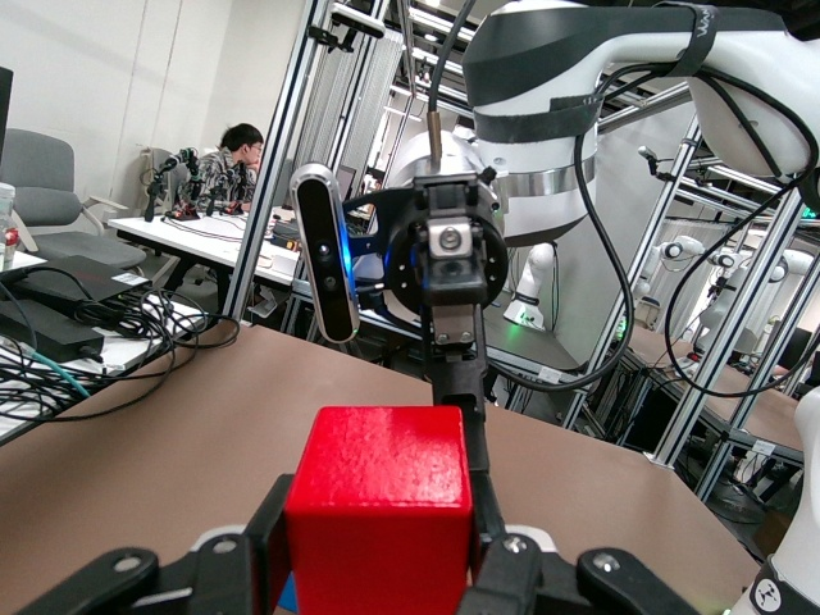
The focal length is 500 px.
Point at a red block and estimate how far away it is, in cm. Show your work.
Pixel: (379, 500)
Endpoints: (286, 510), (470, 510)
Size in the image = 470 − 286 = 184 px
Actual size ≈ 4.7 cm
Depth = focal length × actual size / size in the image = 500 × 4.7 / 184 = 12.8 cm
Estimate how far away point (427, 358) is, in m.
0.301
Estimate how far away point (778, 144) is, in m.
0.342
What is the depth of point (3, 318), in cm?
79.6
